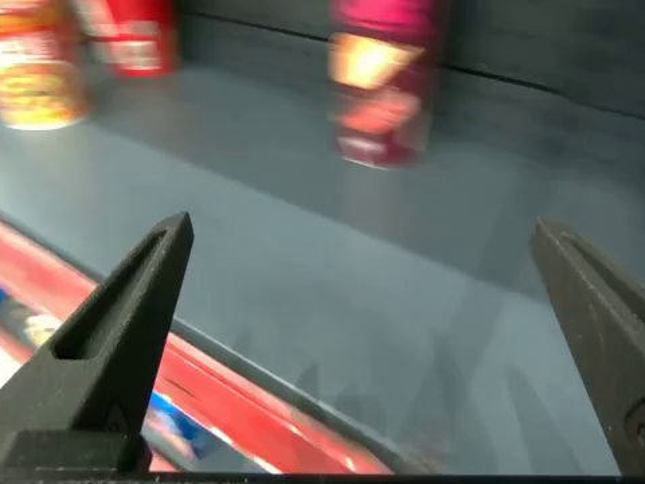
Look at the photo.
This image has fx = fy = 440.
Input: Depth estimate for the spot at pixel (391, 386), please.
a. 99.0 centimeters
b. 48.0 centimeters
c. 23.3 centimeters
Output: c
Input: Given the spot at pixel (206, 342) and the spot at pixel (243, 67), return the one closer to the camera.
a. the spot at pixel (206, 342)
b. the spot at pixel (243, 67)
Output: a
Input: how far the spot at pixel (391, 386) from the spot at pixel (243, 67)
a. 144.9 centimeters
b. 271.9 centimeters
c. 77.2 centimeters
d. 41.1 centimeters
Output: d
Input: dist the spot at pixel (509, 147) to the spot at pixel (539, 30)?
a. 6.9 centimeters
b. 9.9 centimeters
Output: b
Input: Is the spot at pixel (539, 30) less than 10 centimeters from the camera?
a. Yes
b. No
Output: b
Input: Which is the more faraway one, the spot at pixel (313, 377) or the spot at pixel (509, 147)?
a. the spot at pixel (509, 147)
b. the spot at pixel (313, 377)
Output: a
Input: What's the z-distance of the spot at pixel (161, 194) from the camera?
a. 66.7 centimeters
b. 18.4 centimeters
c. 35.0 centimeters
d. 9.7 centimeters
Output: c
